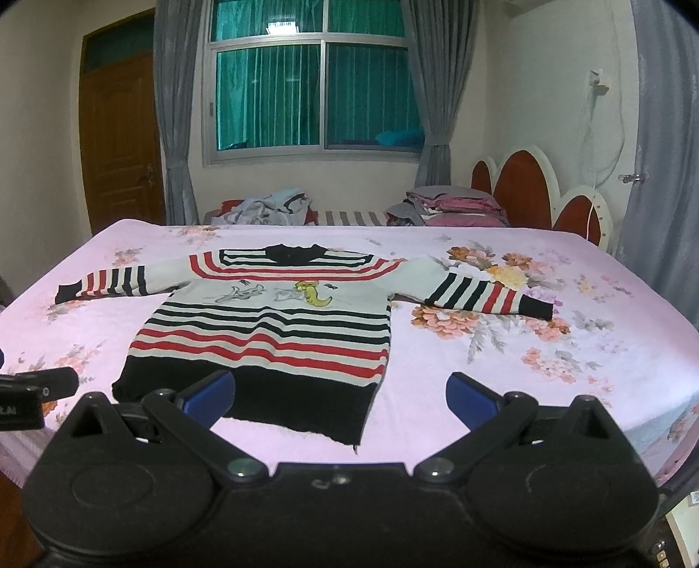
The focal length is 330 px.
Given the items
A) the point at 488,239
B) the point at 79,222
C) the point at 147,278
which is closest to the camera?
the point at 147,278

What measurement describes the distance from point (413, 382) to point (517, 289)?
0.42 metres

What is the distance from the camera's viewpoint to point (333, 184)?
2.31 m

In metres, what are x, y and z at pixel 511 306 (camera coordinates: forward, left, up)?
(0.605, -0.343, -0.017)

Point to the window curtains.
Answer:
[174, 114]

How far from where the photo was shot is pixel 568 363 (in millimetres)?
446

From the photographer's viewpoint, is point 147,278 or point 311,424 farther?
point 147,278

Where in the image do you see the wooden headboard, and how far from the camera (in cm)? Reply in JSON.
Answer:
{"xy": [524, 192], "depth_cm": 159.5}

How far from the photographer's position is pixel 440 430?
355mm

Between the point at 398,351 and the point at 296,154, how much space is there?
2.11m

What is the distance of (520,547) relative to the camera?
0.108 feet

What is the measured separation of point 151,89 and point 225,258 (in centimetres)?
213.7

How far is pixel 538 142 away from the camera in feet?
4.80

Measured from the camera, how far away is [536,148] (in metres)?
1.43

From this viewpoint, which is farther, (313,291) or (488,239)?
(488,239)

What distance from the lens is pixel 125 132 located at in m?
1.89

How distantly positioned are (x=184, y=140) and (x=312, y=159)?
981 millimetres

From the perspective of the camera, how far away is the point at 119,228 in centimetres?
92.8

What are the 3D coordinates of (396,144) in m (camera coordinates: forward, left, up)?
(2.254, -0.395, 1.166)
